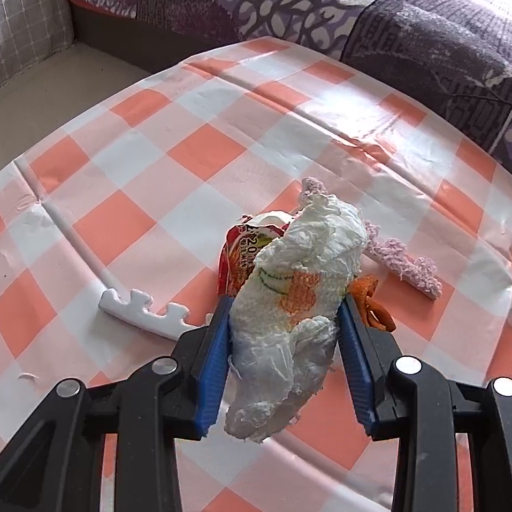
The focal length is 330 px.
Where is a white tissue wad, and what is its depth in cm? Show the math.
Pixel: (285, 307)
Edge pixels: (234, 300), (337, 332)
Size in pixels = sqrt((337 - 234)**2 + (332 - 300)**2) = 108 px
Actual size ~ 3.5 cm
Distance = focal length * actual size / size in pixels = 330 * 3.5 / 108 = 10.7 cm
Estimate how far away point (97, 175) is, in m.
0.271
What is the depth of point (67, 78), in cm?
81.2
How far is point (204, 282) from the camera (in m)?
0.231
